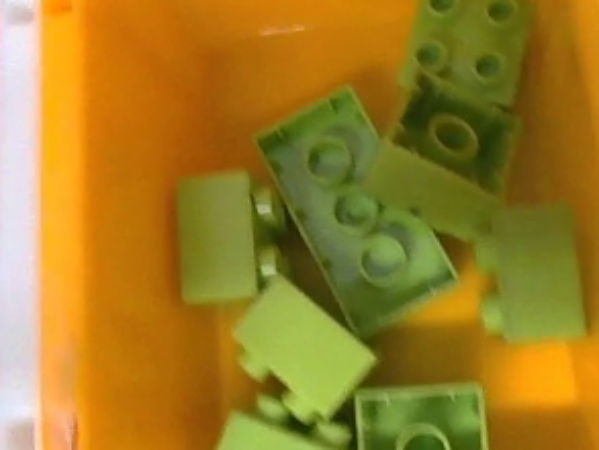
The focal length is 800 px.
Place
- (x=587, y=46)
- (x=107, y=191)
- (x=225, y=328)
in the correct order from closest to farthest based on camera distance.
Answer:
(x=587, y=46) → (x=107, y=191) → (x=225, y=328)

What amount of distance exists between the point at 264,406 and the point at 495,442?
0.210ft

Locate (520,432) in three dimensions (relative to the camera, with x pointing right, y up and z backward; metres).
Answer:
(0.059, -0.056, -0.209)

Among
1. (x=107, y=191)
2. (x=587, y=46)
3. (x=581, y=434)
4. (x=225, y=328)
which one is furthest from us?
(x=225, y=328)

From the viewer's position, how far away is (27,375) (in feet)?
0.531

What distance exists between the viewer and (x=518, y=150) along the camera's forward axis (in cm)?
21.9

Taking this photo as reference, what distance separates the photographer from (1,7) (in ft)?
0.589

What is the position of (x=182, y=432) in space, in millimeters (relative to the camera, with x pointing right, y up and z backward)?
(-27, -50, -196)

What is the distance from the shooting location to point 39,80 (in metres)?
0.174

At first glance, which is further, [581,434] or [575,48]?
[581,434]

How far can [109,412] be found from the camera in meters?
0.165

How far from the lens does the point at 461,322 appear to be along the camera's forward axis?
218mm

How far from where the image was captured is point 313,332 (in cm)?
19.4

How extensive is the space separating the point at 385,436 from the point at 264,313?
0.140ft

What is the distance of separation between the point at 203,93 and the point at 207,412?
0.294 feet

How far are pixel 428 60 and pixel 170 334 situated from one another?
9.7 cm

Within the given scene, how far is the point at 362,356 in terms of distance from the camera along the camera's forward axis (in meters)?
0.190

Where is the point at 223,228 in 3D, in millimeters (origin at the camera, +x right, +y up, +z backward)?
(-18, -1, -204)

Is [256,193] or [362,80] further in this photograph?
[362,80]

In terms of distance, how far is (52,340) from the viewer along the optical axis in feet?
0.530

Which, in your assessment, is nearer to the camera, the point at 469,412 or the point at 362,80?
the point at 469,412

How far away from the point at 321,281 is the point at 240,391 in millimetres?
38
